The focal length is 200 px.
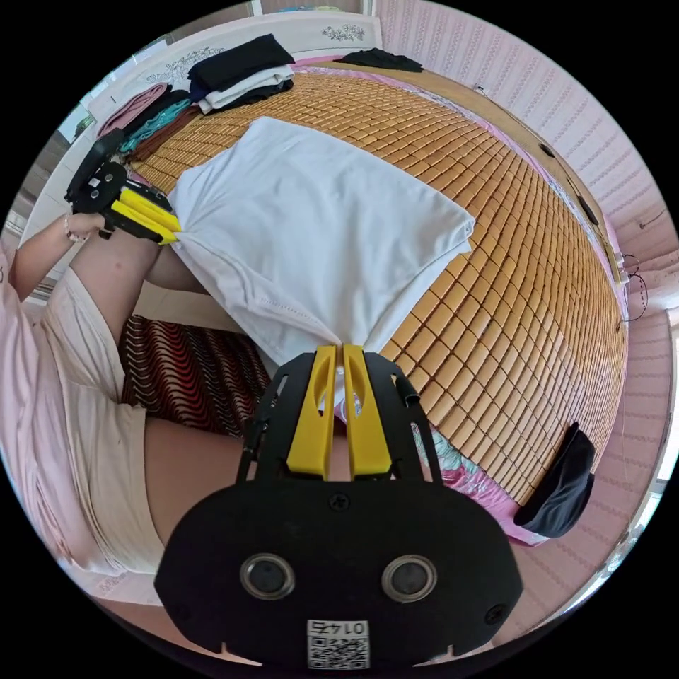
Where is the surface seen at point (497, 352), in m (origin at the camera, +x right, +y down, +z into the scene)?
(0.260, 0.010, 0.264)

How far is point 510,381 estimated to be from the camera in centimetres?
26.1

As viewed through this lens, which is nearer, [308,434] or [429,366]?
[308,434]

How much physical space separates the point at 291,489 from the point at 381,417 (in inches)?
1.68

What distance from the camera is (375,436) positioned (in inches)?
2.66

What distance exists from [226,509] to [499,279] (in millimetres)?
428

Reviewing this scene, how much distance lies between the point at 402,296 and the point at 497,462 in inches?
13.48

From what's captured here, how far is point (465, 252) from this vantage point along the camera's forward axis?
0.275m

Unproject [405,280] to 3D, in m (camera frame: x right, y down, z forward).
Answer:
(0.094, -0.093, 0.262)

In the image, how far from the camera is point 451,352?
0.266m

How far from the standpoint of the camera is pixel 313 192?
0.278 metres

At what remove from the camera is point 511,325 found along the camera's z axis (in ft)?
0.874

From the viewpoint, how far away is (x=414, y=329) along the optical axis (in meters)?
0.267

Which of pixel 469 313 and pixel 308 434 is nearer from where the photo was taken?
pixel 308 434

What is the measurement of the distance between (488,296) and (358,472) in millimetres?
347

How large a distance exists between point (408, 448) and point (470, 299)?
0.300 metres

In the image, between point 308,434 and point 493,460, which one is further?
point 493,460

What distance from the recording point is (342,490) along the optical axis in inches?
1.84

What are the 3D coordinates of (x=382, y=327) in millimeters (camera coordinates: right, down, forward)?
(56, -25, 253)

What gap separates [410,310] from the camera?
0.266 m

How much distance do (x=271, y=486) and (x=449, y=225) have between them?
385mm
